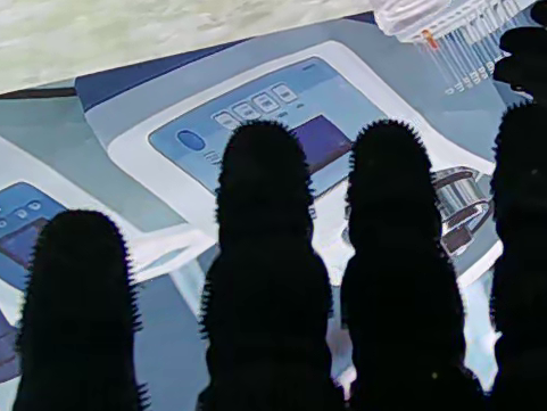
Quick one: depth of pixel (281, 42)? 84.1 cm.
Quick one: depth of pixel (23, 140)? 62.8 cm.
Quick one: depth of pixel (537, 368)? 9.5 cm.
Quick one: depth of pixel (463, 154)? 98.2 cm.
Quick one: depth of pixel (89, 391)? 10.6 cm.
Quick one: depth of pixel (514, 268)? 10.3 cm.
